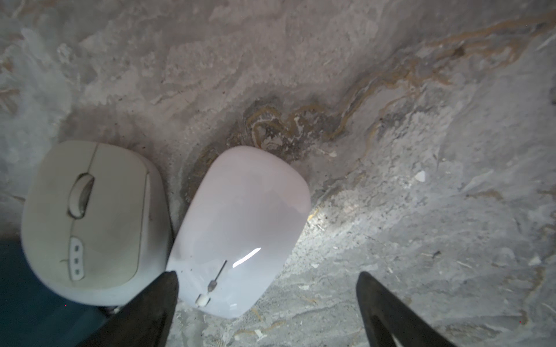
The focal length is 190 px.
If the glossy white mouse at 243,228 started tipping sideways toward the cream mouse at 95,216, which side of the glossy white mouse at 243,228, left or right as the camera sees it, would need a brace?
left
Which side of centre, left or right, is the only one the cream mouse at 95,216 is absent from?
right
